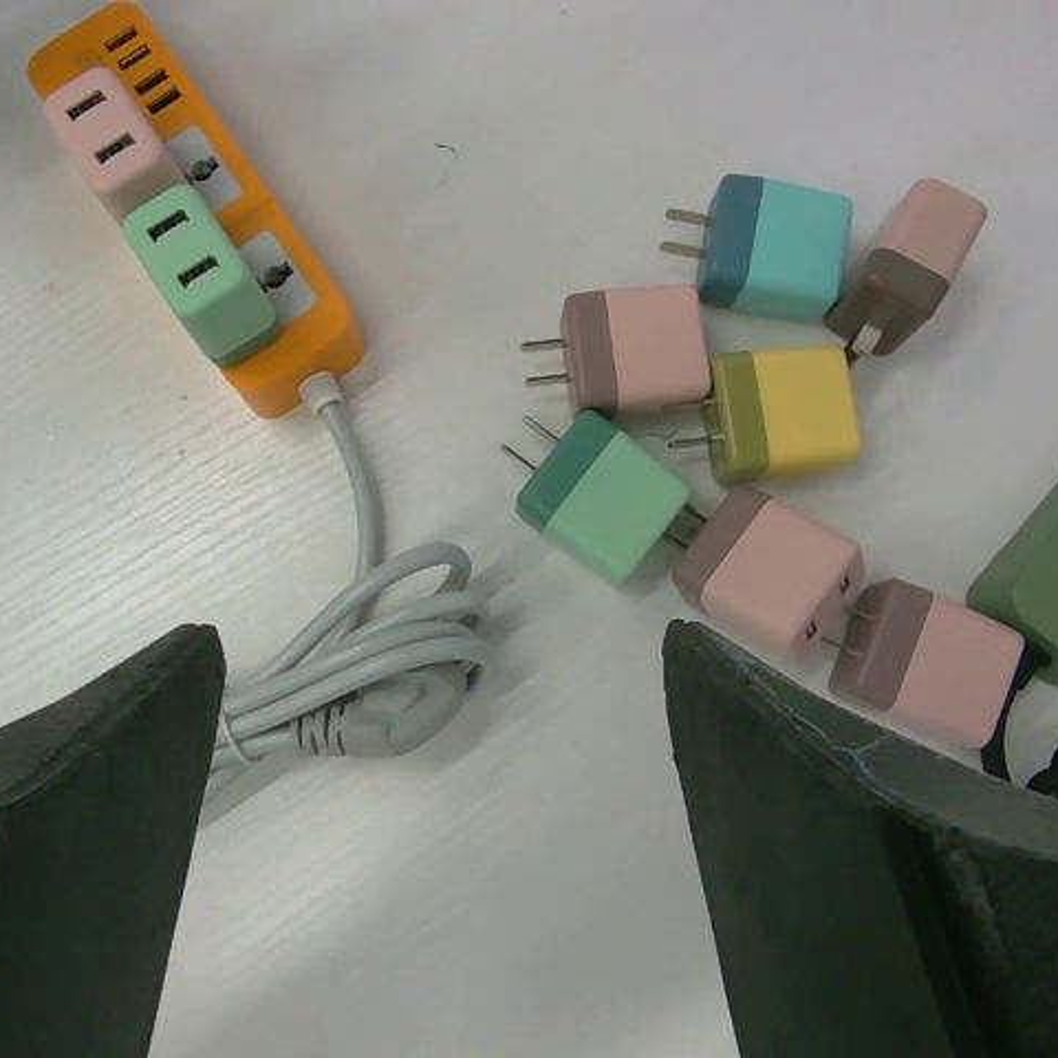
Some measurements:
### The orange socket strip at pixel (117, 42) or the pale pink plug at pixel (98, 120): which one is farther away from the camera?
The orange socket strip.

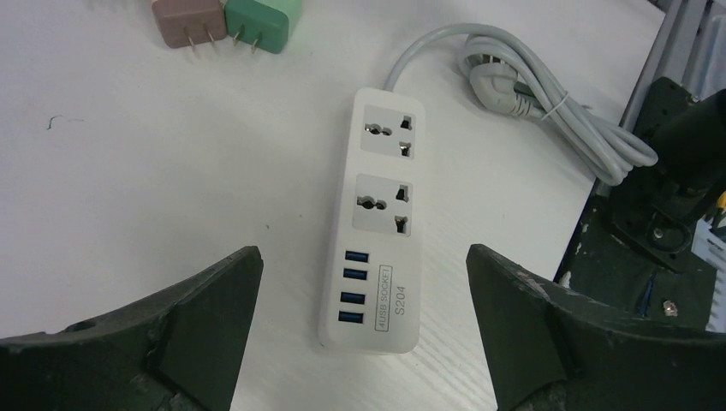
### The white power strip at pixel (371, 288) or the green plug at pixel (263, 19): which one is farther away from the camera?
The green plug.

